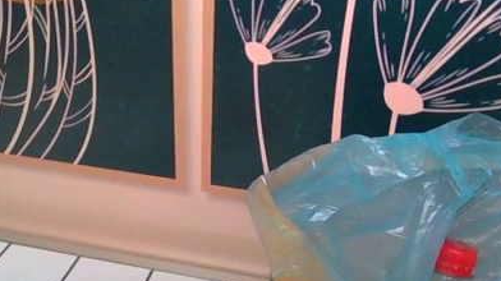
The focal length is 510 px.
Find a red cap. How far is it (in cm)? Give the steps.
Pixel: (458, 257)
Opposite edges: (440, 254), (476, 266)
Apparent size = √((476 − 440)² + (266 − 254)²) = 38 px
Actual size ≈ 2.5 cm
Distance from the camera = focal length × actual size ÷ apparent size = 510 × 2.5 ÷ 38 = 33.6 cm
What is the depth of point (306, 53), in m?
0.49
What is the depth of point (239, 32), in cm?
49.8
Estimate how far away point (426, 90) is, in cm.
48.6
